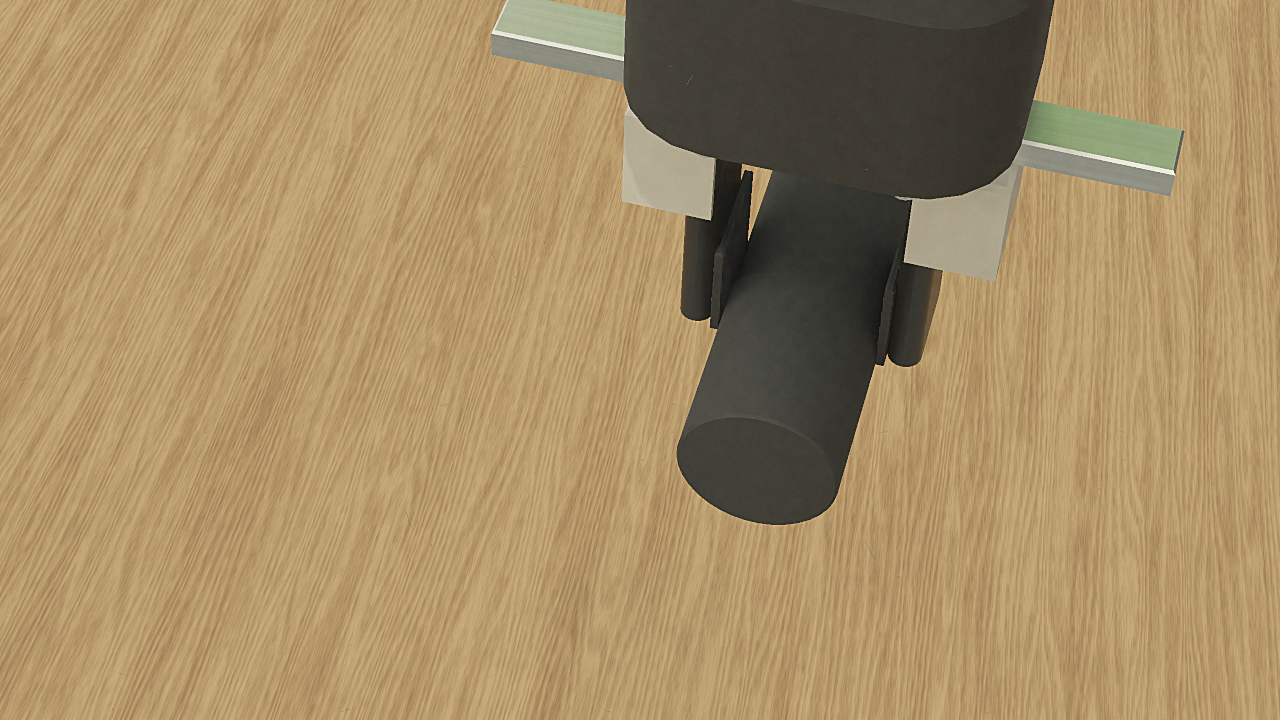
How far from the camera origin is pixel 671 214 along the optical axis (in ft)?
8.207

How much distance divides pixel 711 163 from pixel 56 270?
2046mm

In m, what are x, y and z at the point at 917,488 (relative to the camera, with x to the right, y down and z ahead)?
(0.215, 0.100, 2.185)

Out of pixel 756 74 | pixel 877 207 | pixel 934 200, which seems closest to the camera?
pixel 756 74

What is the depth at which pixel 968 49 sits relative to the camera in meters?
0.435

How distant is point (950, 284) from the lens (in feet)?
7.876

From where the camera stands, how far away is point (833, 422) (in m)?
0.496

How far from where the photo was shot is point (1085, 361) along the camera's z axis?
230.7cm

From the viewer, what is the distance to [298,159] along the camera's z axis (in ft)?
8.518

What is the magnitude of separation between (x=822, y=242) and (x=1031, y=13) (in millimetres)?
90

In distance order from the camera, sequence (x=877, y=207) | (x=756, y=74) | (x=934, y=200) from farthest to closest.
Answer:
(x=877, y=207) > (x=934, y=200) > (x=756, y=74)

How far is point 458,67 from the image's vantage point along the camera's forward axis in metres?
2.718

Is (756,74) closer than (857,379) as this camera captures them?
Yes

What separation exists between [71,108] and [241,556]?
0.702m

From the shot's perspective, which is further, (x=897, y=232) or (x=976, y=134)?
(x=897, y=232)

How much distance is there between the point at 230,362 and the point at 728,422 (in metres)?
1.891

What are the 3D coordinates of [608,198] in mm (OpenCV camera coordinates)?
(-28, -145, 2526)

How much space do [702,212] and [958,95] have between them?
0.070 meters

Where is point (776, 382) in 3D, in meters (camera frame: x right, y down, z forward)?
(0.024, 0.004, 0.494)

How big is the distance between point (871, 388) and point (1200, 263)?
33.4 cm

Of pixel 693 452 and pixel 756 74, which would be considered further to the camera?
pixel 693 452

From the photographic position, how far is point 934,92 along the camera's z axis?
0.442 m

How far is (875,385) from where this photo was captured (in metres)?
2.292
